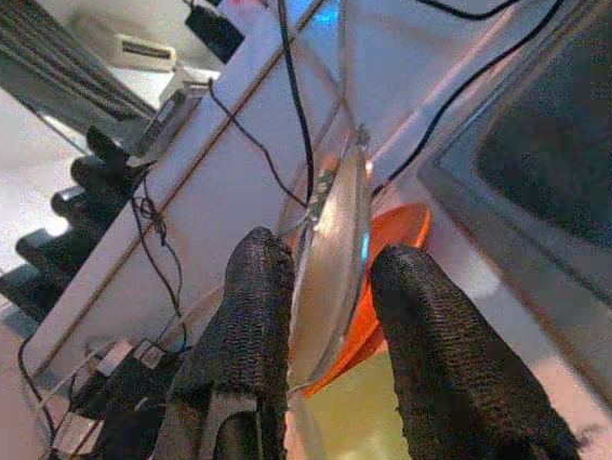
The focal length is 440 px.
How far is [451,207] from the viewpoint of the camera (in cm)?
33.1

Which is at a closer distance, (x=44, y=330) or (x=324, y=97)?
(x=324, y=97)

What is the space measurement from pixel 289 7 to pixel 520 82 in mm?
246

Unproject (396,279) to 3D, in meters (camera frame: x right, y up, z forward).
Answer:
(0.017, -0.010, 0.084)

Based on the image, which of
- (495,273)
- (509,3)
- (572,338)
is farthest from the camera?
(509,3)

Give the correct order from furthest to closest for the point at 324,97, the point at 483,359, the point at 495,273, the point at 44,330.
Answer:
the point at 44,330
the point at 324,97
the point at 495,273
the point at 483,359

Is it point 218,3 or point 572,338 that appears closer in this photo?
point 572,338

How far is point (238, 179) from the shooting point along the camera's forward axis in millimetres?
538

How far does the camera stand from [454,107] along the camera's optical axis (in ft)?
1.59

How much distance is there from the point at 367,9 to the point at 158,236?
0.37 m

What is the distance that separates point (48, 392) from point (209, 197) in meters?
0.42

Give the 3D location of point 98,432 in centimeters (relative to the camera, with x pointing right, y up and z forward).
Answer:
(-25.4, -24.8, 52.4)

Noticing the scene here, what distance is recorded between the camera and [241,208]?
54.9cm

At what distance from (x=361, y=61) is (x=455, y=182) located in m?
0.21

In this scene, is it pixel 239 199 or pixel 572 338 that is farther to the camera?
pixel 239 199

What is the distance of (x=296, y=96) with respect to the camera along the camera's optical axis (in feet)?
1.45

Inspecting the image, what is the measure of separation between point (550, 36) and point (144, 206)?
46.9 centimetres

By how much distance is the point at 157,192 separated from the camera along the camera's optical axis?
1.794ft

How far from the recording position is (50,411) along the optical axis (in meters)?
0.63

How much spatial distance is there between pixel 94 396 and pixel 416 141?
50.8 centimetres

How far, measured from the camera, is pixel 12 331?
2.295 ft

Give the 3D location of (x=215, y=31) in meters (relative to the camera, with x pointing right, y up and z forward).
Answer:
(-0.112, 0.245, 0.545)

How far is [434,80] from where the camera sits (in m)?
0.49
